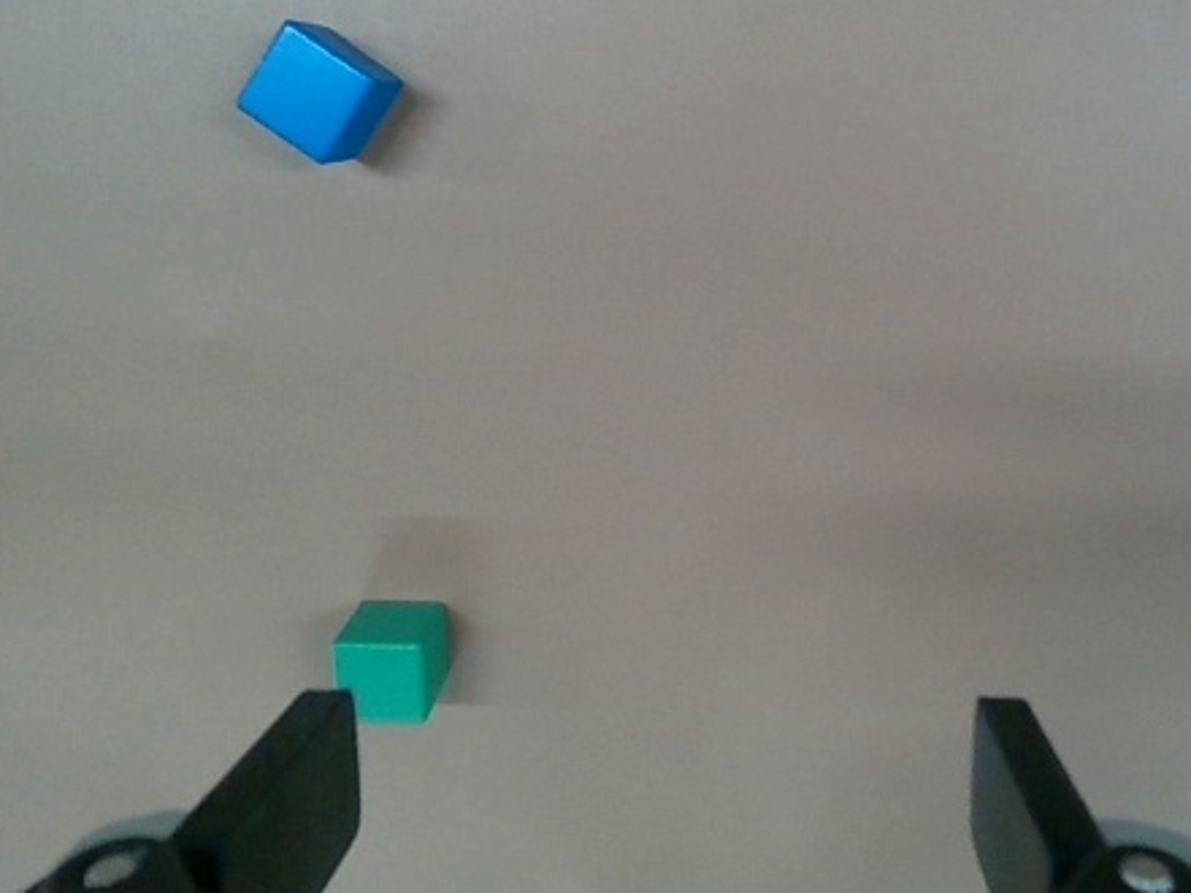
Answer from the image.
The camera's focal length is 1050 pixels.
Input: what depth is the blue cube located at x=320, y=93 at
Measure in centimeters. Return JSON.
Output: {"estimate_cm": 49.4}
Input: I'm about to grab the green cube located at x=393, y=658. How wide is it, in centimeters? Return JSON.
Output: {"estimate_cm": 6.6}
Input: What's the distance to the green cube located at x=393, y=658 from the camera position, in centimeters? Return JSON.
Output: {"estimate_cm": 57.0}
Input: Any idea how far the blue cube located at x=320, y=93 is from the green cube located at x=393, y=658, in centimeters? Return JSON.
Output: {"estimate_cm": 30.1}
